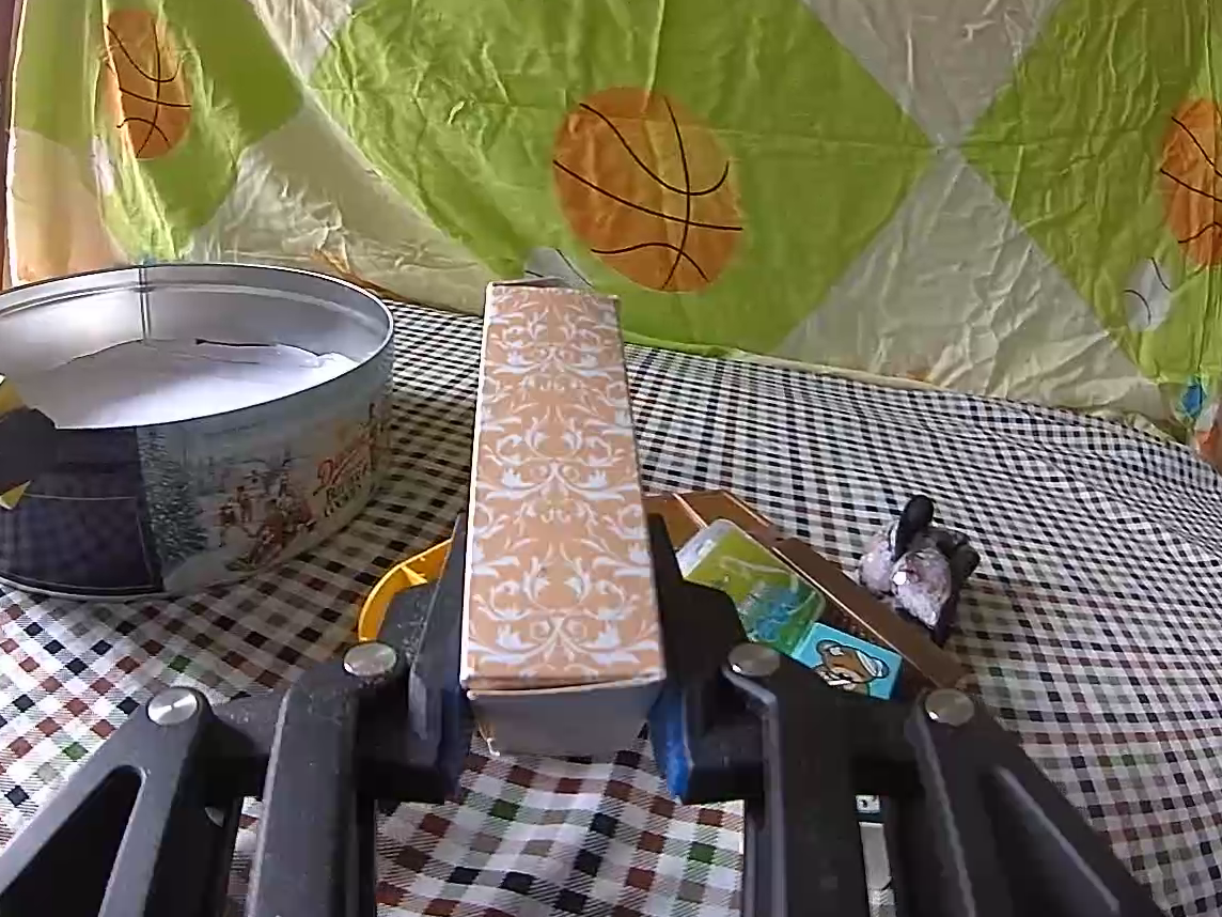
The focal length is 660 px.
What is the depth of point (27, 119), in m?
0.545
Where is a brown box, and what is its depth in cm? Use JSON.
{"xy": [561, 663], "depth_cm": 7.3}
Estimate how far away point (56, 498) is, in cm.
16.6
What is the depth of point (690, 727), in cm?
6.9
